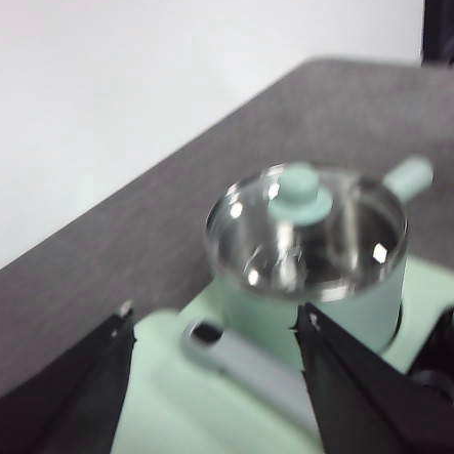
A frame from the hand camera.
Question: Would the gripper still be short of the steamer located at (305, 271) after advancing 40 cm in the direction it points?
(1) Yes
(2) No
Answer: 2

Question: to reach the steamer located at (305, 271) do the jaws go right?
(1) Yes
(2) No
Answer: 1

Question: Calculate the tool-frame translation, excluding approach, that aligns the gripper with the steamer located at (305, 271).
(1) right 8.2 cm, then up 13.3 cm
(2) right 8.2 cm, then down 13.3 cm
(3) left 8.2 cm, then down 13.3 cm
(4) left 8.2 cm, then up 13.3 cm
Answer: 2

